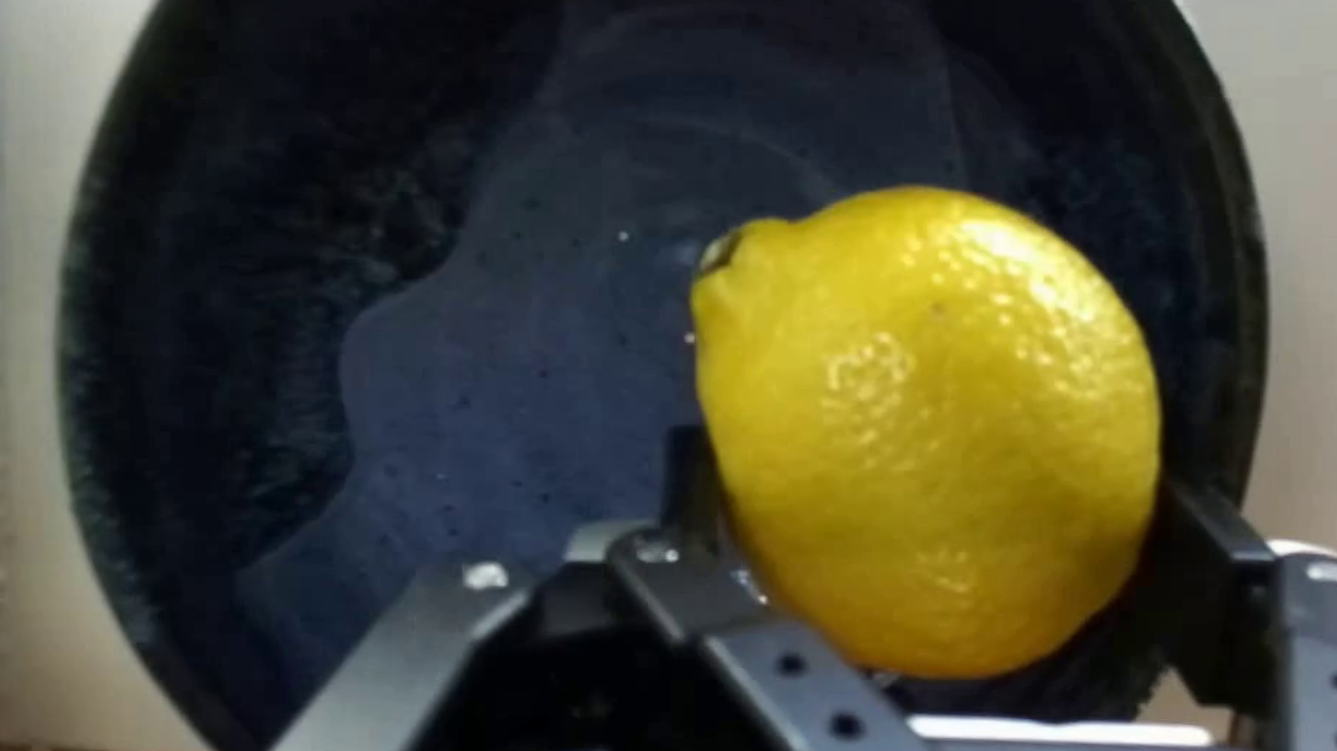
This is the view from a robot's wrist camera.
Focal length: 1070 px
The estimated width of the lemon is 6.1 cm.
The lemon lies at roughly 13.8 cm from the camera.
